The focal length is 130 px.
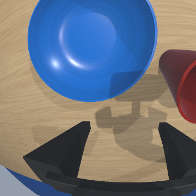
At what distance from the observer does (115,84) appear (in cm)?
17.8

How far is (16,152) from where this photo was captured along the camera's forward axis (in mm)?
454

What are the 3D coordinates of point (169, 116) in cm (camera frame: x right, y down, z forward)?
(13.8, 3.6, 21.4)

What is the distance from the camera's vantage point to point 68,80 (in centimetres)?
20.0

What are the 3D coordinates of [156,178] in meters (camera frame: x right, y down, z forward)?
(0.186, 0.281, 0.332)

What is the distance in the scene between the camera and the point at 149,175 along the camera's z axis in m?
0.326

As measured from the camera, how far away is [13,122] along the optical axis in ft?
1.130

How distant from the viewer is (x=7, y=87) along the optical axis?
0.280 meters

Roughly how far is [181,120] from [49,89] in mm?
278

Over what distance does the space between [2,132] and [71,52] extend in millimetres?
462

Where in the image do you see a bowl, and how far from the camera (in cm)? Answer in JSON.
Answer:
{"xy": [92, 46], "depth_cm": 18.6}

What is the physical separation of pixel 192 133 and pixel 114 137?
0.605 ft

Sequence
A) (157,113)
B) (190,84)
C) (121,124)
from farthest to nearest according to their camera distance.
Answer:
(121,124)
(157,113)
(190,84)

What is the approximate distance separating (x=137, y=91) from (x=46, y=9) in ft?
0.664

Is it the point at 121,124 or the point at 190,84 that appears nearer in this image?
the point at 190,84

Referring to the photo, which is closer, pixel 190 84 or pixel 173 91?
pixel 173 91

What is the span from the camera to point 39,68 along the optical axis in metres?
0.182

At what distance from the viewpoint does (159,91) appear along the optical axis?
197mm
